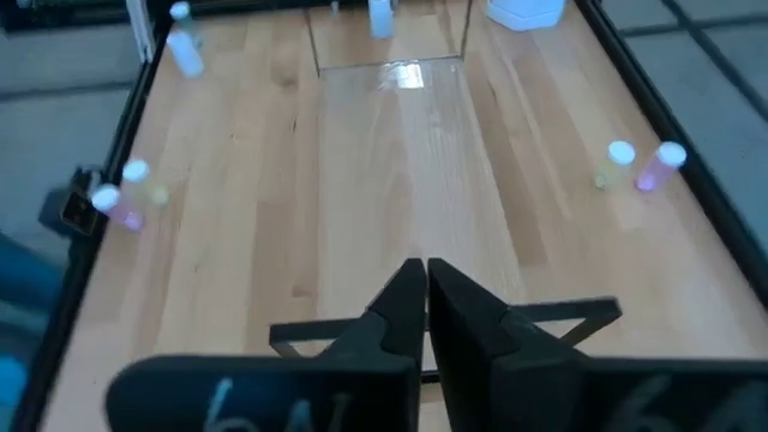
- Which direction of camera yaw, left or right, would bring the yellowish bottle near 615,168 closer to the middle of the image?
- right
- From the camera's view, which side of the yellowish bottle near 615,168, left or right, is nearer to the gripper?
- left
